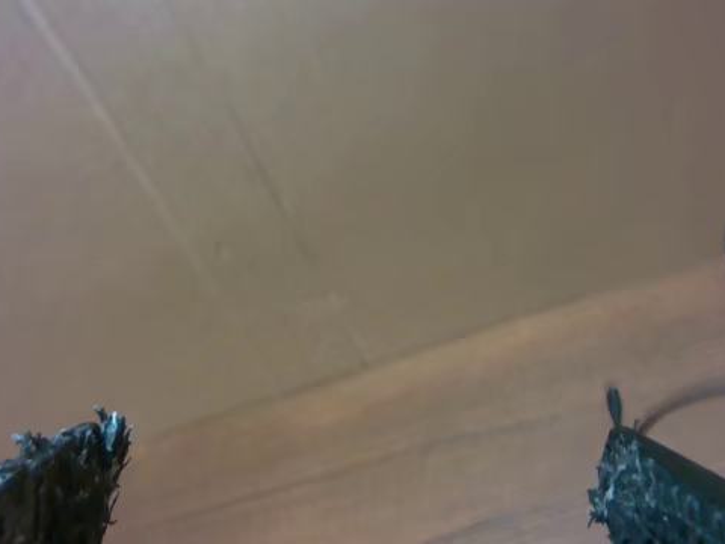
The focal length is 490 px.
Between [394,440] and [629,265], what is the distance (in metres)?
0.341

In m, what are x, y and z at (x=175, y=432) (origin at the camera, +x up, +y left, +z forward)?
(-0.244, 0.283, 0.744)

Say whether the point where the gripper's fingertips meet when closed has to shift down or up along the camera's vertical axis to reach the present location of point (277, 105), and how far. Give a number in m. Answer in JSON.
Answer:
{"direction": "up", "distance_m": 0.212}

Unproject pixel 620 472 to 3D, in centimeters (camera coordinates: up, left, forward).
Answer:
(-3.7, -4.7, 8.9)

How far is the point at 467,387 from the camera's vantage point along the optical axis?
0.557 metres

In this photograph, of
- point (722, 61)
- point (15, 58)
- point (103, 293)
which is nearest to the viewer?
point (722, 61)

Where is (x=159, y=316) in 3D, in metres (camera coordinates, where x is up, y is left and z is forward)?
(-0.060, 0.274, 0.661)

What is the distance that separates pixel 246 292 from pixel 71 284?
0.778ft

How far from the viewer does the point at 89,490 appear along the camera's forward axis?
8.4cm

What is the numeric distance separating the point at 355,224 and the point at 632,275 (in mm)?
335

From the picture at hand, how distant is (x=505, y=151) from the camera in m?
0.526

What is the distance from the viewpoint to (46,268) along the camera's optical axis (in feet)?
2.094

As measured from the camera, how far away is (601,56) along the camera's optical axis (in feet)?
1.553

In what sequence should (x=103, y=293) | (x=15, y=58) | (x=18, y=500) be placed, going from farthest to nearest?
(x=103, y=293), (x=15, y=58), (x=18, y=500)

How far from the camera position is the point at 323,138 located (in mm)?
533

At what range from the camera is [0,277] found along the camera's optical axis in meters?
0.650

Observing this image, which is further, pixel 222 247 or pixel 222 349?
pixel 222 349

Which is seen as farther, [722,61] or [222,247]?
[222,247]

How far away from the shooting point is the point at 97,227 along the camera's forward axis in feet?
1.982

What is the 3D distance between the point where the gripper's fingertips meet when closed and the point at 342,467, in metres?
0.478

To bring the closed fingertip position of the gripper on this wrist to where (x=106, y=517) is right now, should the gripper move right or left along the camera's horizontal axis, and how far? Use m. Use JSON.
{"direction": "left", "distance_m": 0.048}

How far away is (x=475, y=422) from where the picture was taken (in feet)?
1.671

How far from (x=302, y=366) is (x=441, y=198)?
30.2cm

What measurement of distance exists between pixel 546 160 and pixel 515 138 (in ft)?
0.139

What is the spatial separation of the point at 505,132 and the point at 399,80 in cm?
12.4

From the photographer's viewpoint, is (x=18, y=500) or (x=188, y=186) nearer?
(x=18, y=500)

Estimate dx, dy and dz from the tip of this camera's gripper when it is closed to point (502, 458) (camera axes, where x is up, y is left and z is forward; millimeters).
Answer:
(-141, -131, 363)
